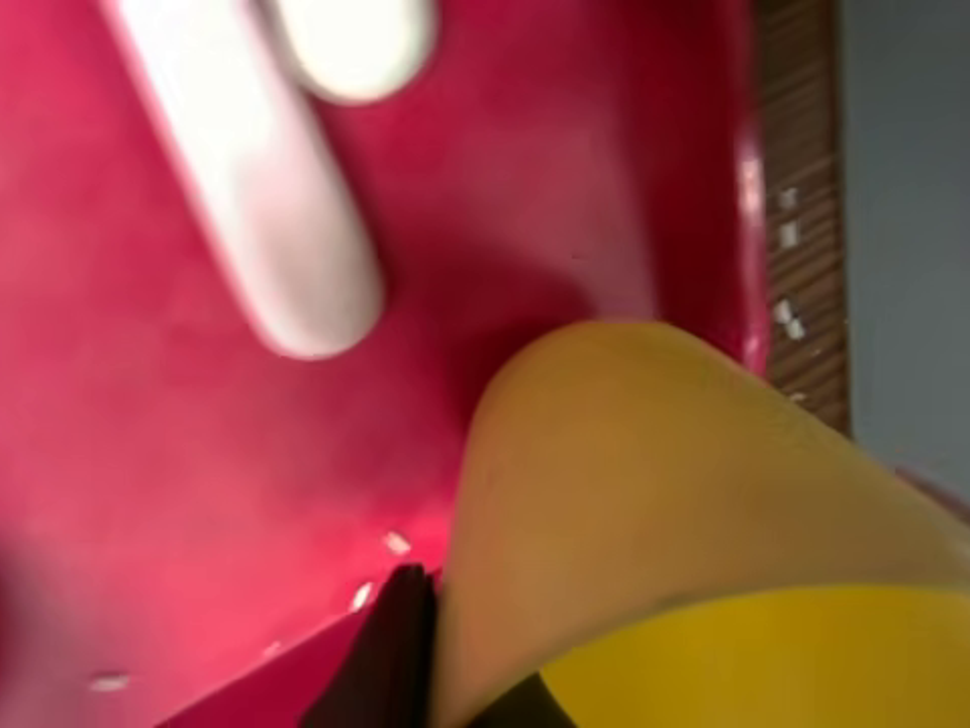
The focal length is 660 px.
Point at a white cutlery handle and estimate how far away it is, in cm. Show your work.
Position in the image: (271, 223)
Edge pixels: (186, 193), (323, 131)
Size in pixels = sqrt((323 - 186)**2 + (193 - 131)**2) = 150 px
Real size ~ 2.2 cm
Distance = focal length * real size / size in pixels = 660 * 2.2 / 150 = 9.7 cm
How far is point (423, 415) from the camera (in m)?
0.14
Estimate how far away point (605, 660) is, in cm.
11.8
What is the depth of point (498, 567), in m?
0.07
